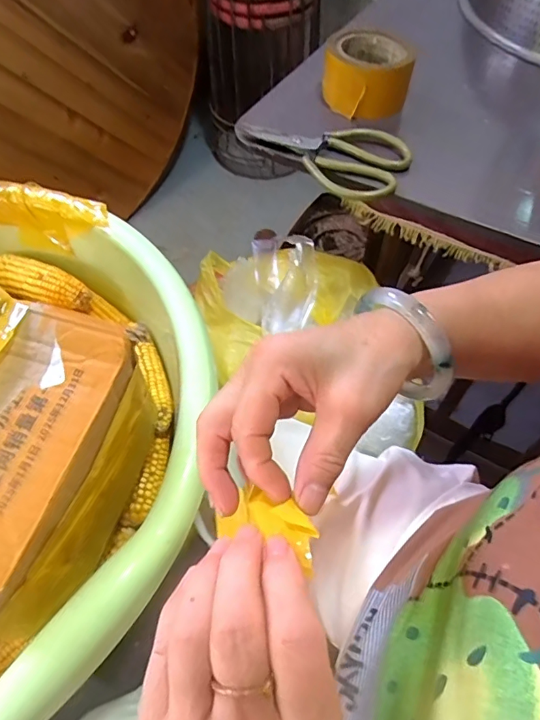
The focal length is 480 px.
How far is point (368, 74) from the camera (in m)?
0.582
